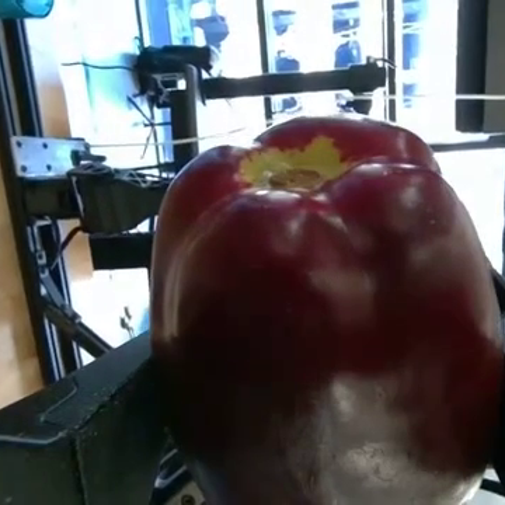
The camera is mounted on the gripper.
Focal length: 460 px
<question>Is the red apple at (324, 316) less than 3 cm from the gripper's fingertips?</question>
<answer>No</answer>
